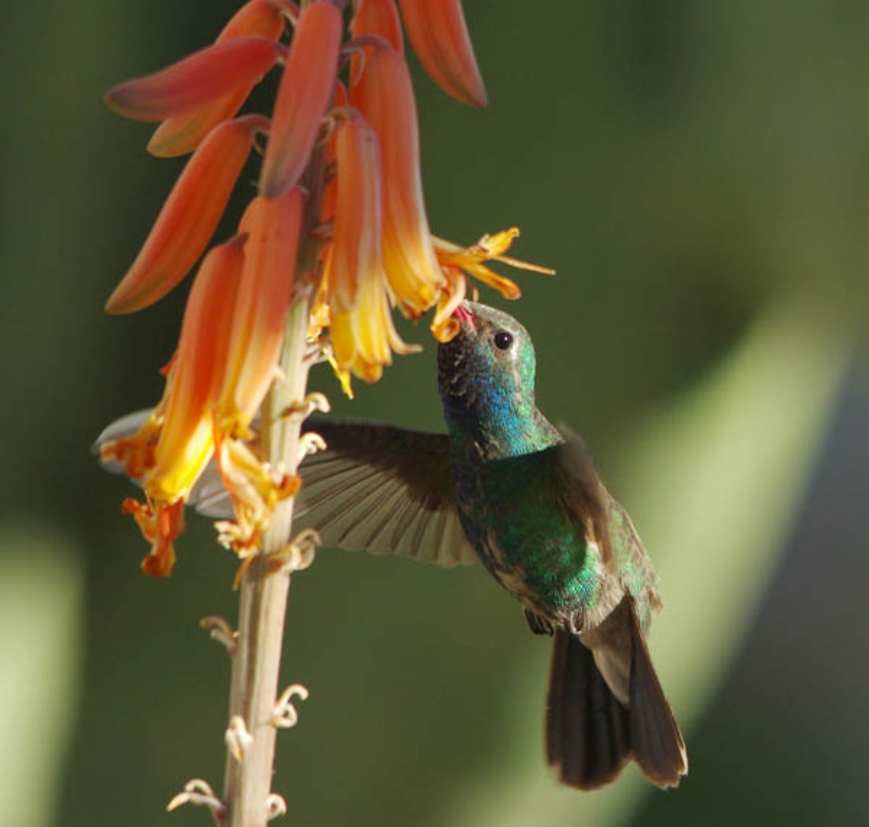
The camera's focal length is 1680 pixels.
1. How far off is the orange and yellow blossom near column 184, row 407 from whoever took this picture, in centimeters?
21.7 cm
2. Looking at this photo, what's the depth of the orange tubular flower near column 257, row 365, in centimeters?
21.0 cm
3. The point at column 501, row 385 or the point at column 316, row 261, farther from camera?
the point at column 501, row 385
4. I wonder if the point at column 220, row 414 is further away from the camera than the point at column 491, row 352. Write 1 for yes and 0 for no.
0
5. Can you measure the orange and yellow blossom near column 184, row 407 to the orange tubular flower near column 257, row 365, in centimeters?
1.3 cm
